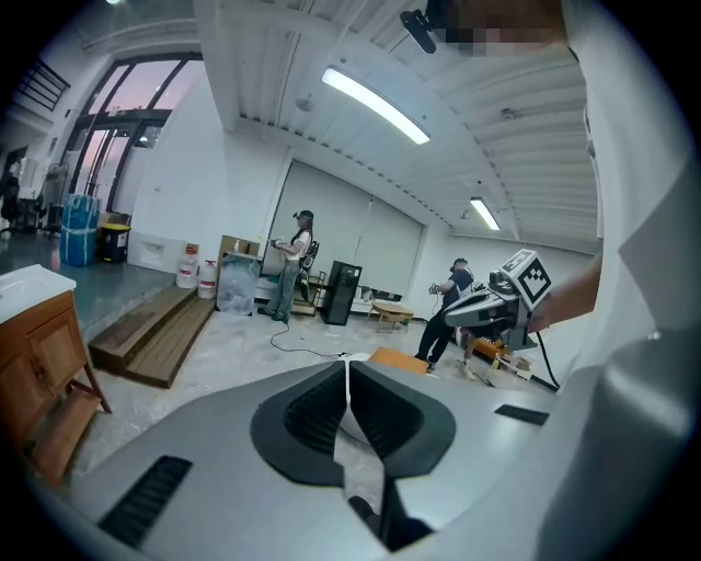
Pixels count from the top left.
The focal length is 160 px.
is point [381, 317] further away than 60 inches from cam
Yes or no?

Yes

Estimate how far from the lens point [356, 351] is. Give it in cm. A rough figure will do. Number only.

209

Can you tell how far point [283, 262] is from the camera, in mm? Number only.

2795

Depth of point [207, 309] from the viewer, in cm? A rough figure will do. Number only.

164

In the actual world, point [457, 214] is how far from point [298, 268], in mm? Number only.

3777

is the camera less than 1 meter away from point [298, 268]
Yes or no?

No

